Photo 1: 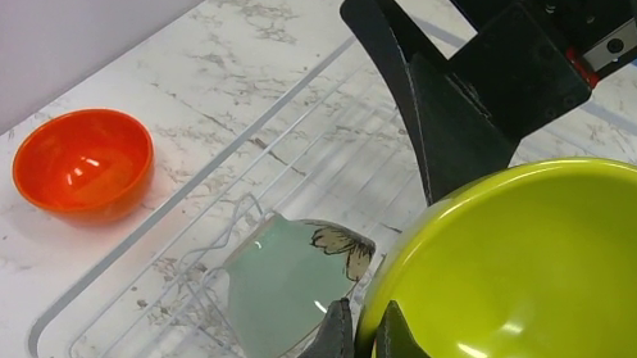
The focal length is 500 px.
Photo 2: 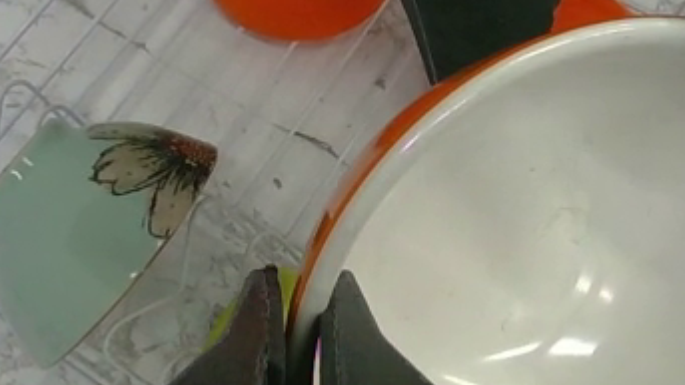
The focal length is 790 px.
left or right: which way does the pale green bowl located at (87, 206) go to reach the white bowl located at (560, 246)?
right
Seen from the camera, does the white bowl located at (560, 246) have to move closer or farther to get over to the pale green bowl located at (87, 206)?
farther
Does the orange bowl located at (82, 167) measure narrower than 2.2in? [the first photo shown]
nope
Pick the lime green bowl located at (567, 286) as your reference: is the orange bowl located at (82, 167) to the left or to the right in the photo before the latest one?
left
